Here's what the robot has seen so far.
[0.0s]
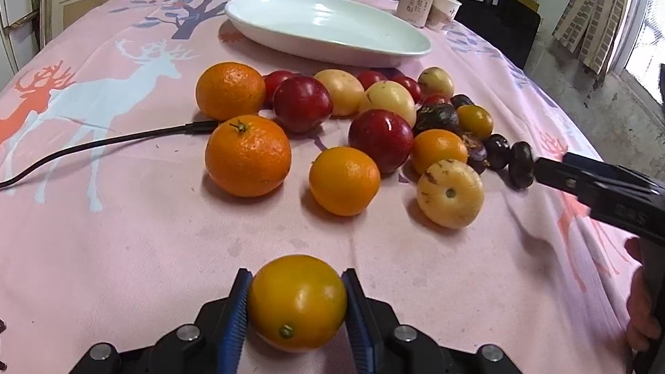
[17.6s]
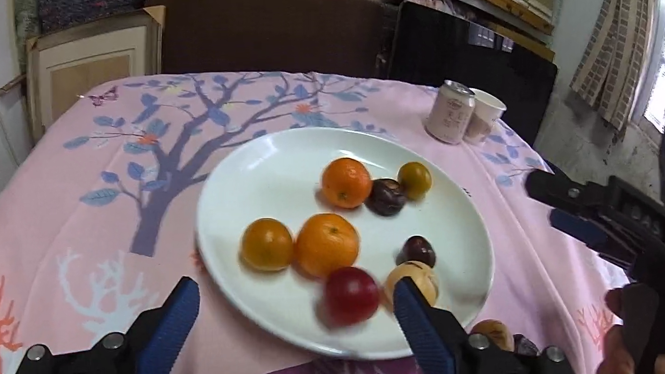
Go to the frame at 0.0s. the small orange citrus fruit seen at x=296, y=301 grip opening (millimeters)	34
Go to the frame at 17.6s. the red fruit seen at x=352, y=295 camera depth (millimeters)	170
